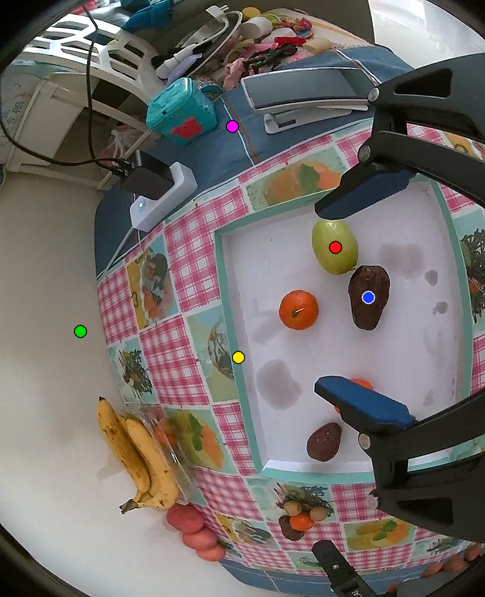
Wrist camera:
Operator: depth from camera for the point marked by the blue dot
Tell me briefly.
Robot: Roughly 171 mm.
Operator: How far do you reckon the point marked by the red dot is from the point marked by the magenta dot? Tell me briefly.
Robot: Around 239 mm.
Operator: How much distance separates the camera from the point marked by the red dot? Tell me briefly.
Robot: 177 mm, roughly.
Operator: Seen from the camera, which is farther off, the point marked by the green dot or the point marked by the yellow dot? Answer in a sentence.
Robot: The point marked by the green dot is further away.
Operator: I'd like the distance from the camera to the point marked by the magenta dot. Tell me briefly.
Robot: 257 mm from the camera.
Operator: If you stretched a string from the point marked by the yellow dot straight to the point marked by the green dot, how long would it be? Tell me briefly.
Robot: About 349 mm apart.
